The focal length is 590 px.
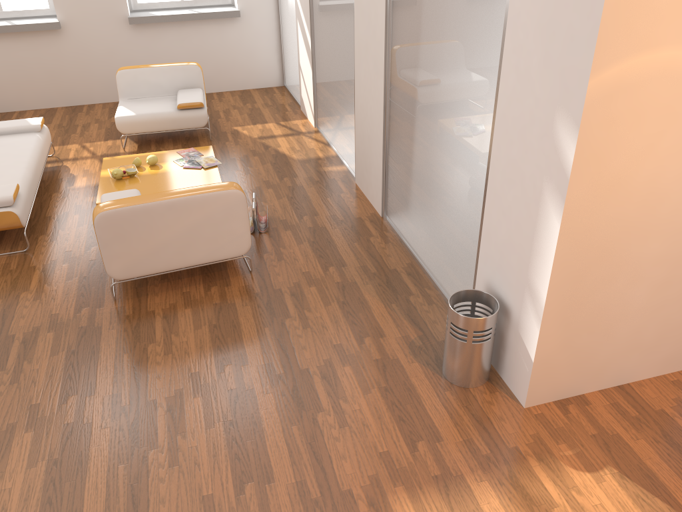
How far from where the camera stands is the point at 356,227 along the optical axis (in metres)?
4.56

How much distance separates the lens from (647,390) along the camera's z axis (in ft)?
9.89

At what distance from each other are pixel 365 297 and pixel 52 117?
5.23 meters

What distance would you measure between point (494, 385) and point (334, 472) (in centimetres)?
98

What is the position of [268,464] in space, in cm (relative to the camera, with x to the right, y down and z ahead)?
(-33, 94, 266)

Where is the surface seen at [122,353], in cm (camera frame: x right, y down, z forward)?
(-123, 55, 334)

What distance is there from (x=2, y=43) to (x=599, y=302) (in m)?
7.15

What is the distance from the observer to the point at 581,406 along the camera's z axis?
2929 millimetres

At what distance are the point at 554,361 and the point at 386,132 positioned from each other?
7.07 feet

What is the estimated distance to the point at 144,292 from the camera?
152 inches

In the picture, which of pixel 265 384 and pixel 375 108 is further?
pixel 375 108

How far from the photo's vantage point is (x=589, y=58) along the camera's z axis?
2.07 m

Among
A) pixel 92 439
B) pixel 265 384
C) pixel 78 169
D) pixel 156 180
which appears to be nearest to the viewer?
pixel 92 439

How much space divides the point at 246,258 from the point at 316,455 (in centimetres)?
183

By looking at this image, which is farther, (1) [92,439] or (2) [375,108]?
(2) [375,108]

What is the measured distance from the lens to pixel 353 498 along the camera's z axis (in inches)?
98.7

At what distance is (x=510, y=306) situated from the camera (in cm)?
290

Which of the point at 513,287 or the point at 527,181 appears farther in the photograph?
the point at 513,287

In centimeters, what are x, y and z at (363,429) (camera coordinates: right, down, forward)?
(11, 83, 283)

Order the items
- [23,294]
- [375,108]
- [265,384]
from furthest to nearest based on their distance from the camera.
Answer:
[375,108] → [23,294] → [265,384]

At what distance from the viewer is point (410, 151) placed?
392 cm

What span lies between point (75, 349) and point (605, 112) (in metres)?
2.96

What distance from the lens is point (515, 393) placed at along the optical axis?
2.99 metres
